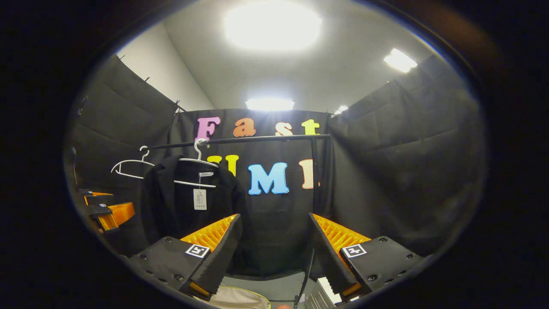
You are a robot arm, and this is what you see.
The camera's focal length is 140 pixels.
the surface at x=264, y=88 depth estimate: 2.67 m
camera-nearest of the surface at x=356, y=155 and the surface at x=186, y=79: the surface at x=356, y=155
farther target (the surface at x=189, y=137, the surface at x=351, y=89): the surface at x=351, y=89
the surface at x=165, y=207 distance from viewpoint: 0.29 m
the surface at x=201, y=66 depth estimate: 1.80 m
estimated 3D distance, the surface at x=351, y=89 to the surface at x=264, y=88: 1.98 m
